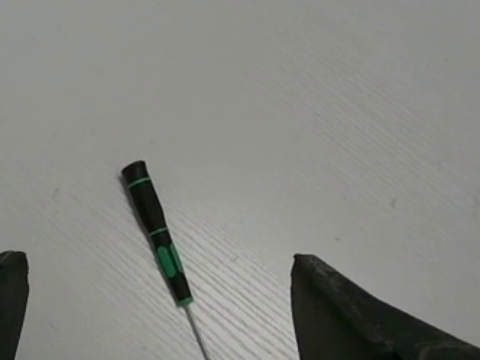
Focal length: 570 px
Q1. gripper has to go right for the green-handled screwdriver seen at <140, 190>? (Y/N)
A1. N

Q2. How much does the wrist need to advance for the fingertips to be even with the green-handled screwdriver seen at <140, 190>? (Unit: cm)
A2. approx. 16.0 centimeters

